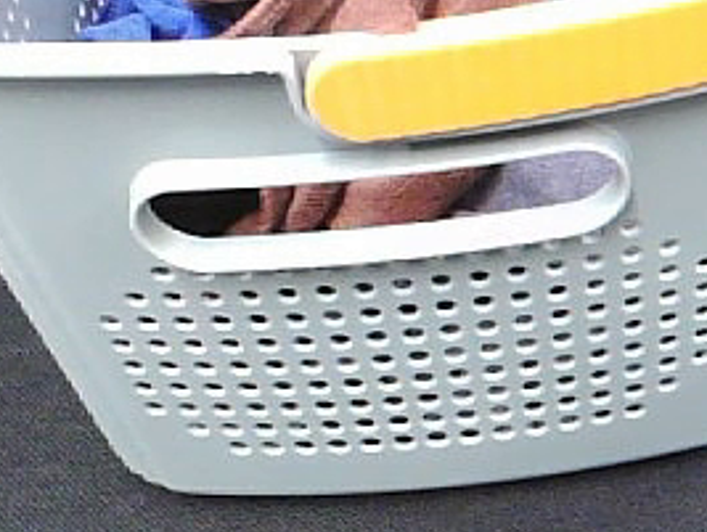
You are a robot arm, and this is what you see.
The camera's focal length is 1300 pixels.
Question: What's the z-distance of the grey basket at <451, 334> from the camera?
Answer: The camera is 14.1 in from the grey basket at <451, 334>.

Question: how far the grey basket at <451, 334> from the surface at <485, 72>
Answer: ~3.7 in

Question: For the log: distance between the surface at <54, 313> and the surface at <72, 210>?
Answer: Straight line: 1.7 in.

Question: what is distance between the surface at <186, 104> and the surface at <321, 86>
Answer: About 1.3 in apart.

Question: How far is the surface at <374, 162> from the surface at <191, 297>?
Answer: Around 2.9 in.

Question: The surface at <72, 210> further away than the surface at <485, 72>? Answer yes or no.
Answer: yes

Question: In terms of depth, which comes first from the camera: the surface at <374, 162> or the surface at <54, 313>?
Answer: Looks like the surface at <374, 162>.

